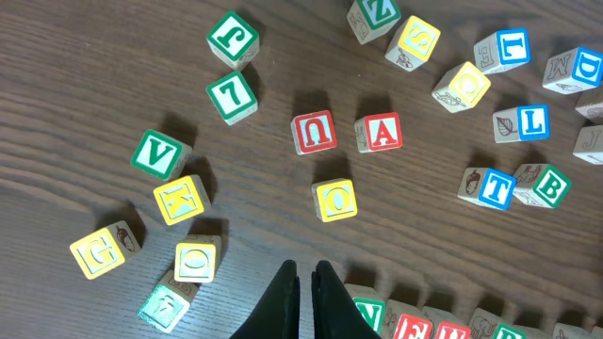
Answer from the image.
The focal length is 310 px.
**From the camera's view, is the claim 'the yellow cube at column 334, row 194 is not right of the green cube at column 231, row 94' mistaken? Format: JSON**
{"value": "yes"}

**In the camera image, which one lacks the other on its right side: the yellow cube at column 334, row 194 or the yellow-topped end cube at column 200, row 248? Format: JSON**
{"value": "the yellow cube"}

